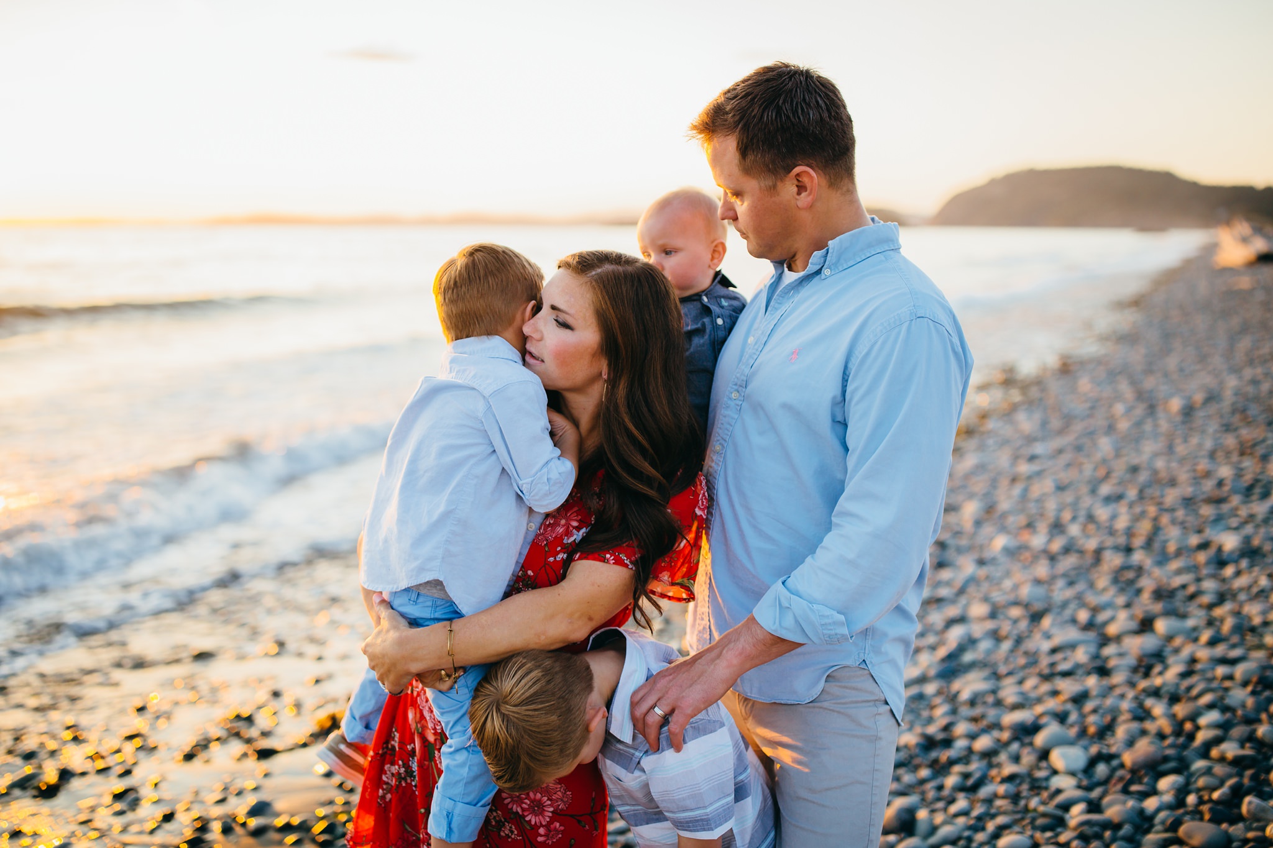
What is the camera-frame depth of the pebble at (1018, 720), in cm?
364.6
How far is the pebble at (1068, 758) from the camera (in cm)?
332.8
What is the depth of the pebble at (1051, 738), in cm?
347.1
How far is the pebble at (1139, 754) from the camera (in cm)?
325.4
